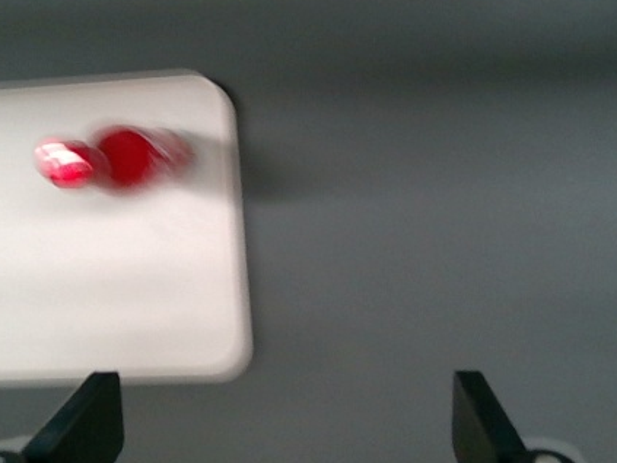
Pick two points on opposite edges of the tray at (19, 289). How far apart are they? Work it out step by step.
Real span: about 27.9 cm
Edges: (40, 83), (49, 382)
Span in pixels = sqrt((49 - 40)^2 + (382 - 83)^2) = 299 px
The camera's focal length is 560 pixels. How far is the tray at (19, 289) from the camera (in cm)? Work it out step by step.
Distance = focal length * real span / span in pixels = 560 * 27.9 / 299 = 52.3 cm
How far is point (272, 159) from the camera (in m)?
0.50
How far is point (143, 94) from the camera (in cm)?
50.6
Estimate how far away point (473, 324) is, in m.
0.50
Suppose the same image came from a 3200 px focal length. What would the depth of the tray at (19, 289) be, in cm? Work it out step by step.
Distance = focal length * real span / span in pixels = 3200 * 27.9 / 299 = 298.6 cm
